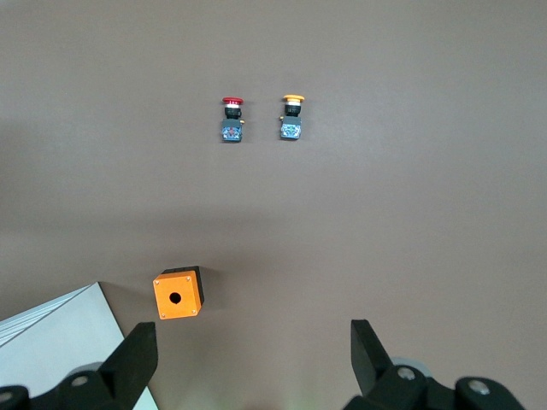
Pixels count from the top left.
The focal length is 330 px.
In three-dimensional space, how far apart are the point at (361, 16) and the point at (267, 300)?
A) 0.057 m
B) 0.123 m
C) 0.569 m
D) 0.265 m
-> C)
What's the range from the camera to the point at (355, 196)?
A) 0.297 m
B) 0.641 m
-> B)
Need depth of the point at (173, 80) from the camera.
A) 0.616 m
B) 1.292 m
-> A)
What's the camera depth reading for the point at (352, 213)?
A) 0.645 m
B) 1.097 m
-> A)
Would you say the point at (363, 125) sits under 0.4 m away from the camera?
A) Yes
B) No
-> B)
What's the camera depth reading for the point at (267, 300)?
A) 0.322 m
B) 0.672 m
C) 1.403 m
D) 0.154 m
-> B)
